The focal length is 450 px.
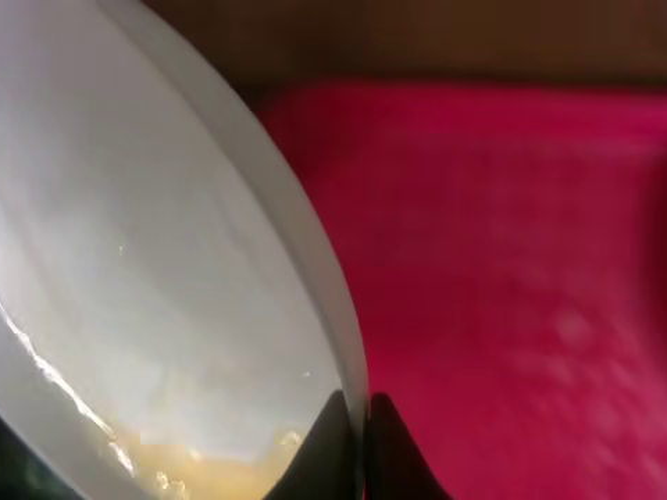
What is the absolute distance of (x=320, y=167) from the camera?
0.724ft

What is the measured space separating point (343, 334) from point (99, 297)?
7.4 centimetres

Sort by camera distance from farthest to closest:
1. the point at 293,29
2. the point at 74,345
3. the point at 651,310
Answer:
the point at 293,29
the point at 651,310
the point at 74,345

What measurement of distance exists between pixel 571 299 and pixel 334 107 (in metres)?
0.138

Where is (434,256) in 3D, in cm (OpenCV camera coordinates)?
(4.6, 0.3, 20.2)

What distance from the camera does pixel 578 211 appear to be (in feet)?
0.590

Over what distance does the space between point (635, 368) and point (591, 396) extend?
2.1cm

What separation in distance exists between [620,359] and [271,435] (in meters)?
0.146

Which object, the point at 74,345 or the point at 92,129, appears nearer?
the point at 92,129

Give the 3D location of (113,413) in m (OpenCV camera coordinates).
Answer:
(-0.068, 0.051, 0.144)

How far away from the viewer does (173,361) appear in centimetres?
12.2

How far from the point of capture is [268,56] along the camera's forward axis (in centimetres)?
23.2

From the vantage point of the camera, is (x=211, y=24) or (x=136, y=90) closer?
(x=136, y=90)

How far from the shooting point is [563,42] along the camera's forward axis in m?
0.182

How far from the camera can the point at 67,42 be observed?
0.292ft

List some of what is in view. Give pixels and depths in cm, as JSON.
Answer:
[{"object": "white plate", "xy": [128, 279], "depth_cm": 11.6}]

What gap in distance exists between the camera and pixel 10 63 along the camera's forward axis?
0.099 m

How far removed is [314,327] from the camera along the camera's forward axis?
93 millimetres
